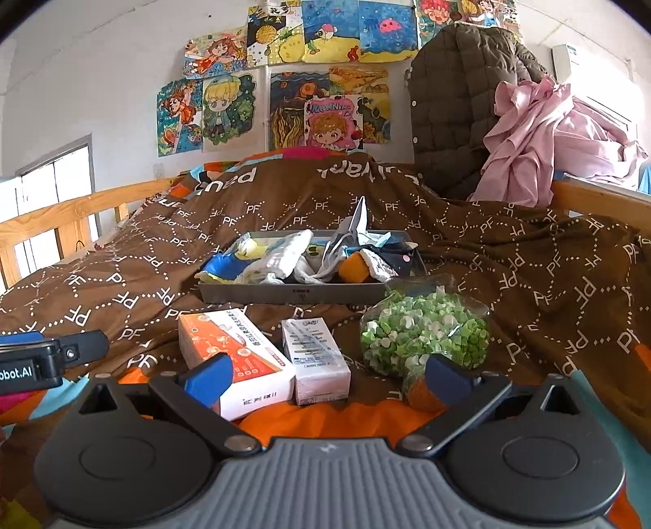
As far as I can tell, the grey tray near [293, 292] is 423mm from the camera.
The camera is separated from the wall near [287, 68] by 1056mm.
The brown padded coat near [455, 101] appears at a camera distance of 746mm.
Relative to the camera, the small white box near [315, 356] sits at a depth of 291mm.
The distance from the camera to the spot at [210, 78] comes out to 1058mm.
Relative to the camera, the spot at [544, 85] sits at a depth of 481mm.
